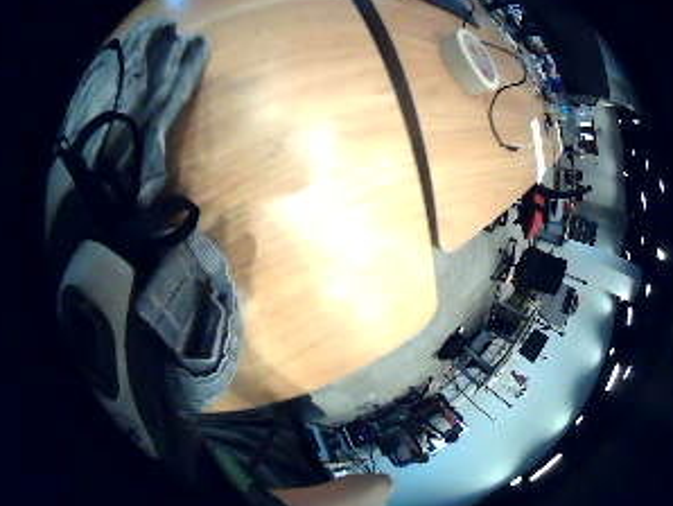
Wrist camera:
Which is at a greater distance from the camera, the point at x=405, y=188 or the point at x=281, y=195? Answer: The point at x=405, y=188.
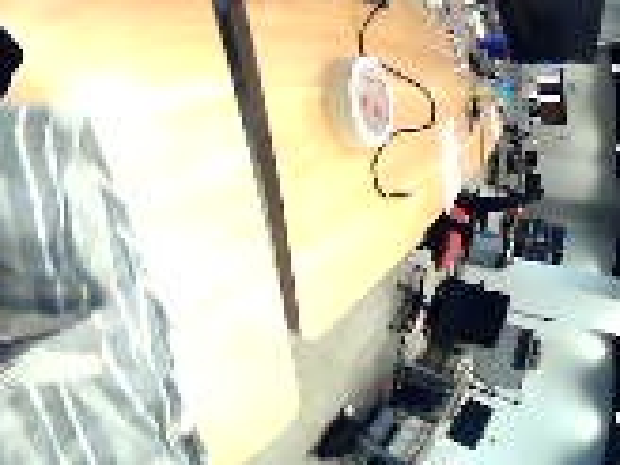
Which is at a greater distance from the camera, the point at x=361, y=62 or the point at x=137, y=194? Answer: The point at x=361, y=62.
